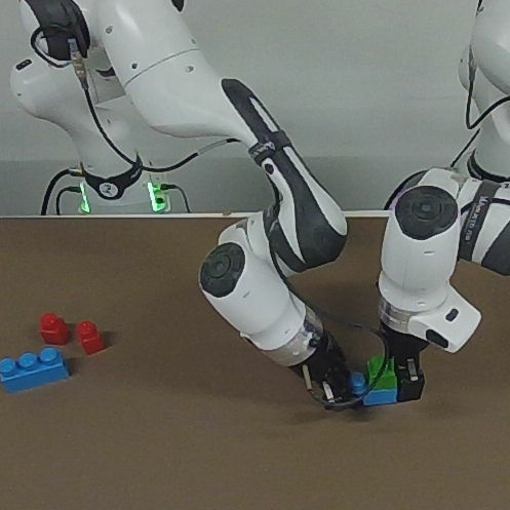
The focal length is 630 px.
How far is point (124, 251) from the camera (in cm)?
117.8
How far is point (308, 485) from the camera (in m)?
0.92
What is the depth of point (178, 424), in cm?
97.2
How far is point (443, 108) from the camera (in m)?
1.79
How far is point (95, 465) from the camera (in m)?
0.93
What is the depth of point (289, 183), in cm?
78.6
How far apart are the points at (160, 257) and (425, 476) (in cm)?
62.3
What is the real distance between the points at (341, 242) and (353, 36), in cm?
103.5
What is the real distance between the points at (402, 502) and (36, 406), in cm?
58.3
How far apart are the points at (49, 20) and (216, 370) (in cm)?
53.9
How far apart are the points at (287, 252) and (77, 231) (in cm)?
59.1
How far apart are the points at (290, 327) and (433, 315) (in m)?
0.18
